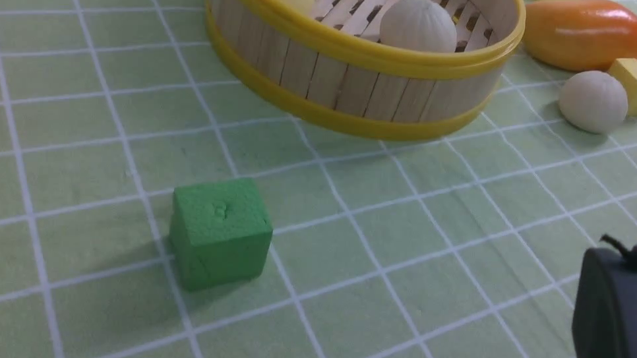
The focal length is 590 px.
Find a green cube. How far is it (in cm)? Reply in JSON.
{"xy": [219, 230], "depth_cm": 25.0}
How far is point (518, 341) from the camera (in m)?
0.297
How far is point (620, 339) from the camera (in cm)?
8.7
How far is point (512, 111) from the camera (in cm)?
44.7
